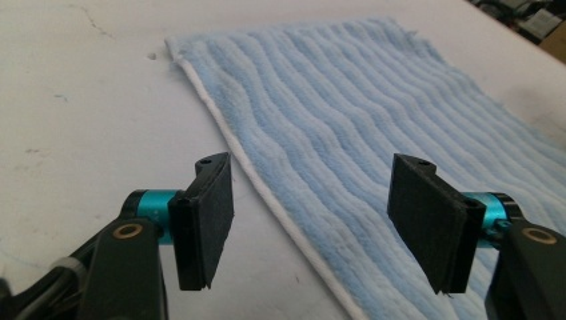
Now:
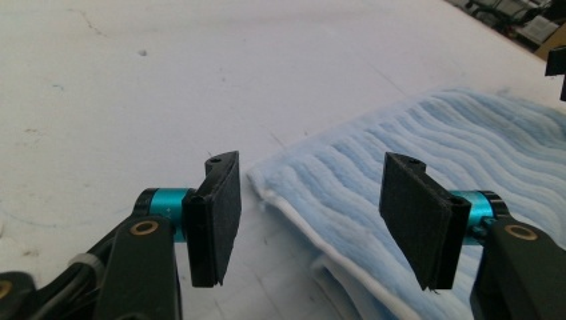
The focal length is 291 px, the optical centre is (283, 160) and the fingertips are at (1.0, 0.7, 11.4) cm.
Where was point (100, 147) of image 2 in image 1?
[109, 169]
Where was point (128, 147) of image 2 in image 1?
[140, 168]
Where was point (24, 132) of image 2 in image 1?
[25, 153]
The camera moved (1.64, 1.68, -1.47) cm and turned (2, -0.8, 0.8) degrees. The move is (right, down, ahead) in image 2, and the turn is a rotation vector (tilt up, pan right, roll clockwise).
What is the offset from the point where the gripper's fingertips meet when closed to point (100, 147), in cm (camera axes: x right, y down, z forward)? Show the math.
In image 1: (109, 169)
Lens distortion: small
Corrected for the turn = (109, 169) rotated by (-2, 0.8, -0.8) degrees = (114, 181)
Disparity in y = 181 − 147 = 34 px
Pixels from centre = 181 − 160 = 21 px
Depth = (focal length × move down − pixels from centre × move ahead) / disparity = (291 × 1.68 − 21 × (-1.47)) / 34 = (488.88 − (-30.87)) / 34 = 519.75 / 34 = 15.3 cm
Right of the camera = (x − centre x) × depth / focal length = (100 − 283) × 15.3 / 291 = -9.6 cm
Down from the camera = (y − centre y) × depth / focal length = (147 − 160) × 15.3 / 291 = -0.7 cm
Offset = (right, down, depth) − fingertips = (-9.6, -0.7, 15.3) − (1.0, 0.7, 11.4) = (-10.6, -1.4, 3.9) cm
Between the fingers? no
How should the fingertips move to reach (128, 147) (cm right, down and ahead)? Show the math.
In image 1: (140, 168)
Lens distortion: small
Corrected for the turn = (140, 168) rotated by (-2, 0.8, -0.8) degrees = (145, 180)
Disparity in y = 180 − 147 = 33 px
Pixels from centre = 180 − 160 = 20 px
Depth = (focal length × move down − pixels from centre × move ahead) / disparity = (291 × 1.68 − 20 × (-1.47)) / 33 = (488.88 − (-29.4)) / 33 = 518.28 / 33 = 15.7 cm
Right of the camera = (x − centre x) × depth / focal length = (128 − 283) × 15.7 / 291 = -8.4 cm
Down from the camera = (y − centre y) × depth / focal length = (147 − 160) × 15.7 / 291 = -0.7 cm
Offset = (right, down, depth) − fingertips = (-8.4, -0.7, 15.7) − (1.0, 0.7, 11.4) = (-9.4, -1.4, 4.3) cm
Between the fingers? no
